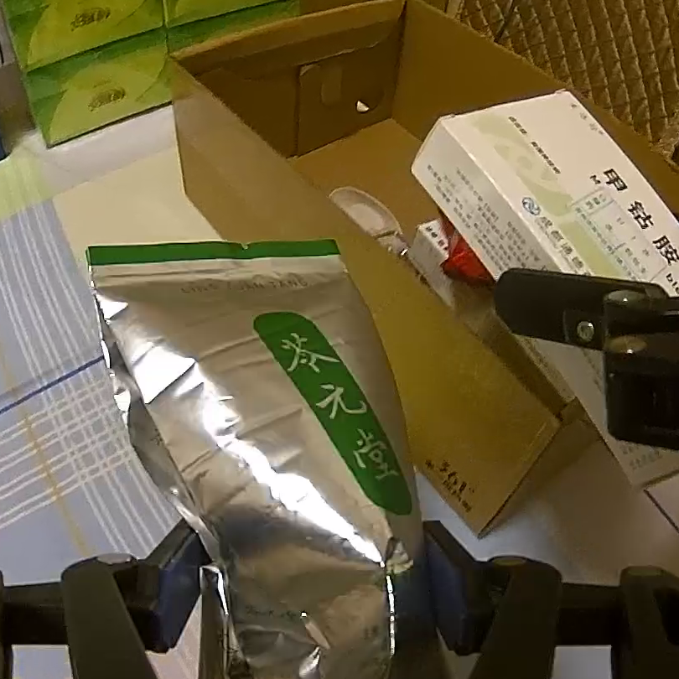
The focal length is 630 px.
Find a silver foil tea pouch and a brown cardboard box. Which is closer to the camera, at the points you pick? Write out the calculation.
Silver foil tea pouch: pixel (256, 396), depth ≈ 13.9 cm
Brown cardboard box: pixel (288, 112), depth ≈ 45.8 cm
Depths: 13.9 < 45.8
Answer: silver foil tea pouch
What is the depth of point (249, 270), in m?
0.167
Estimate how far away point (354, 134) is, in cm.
52.1
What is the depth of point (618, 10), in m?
0.637
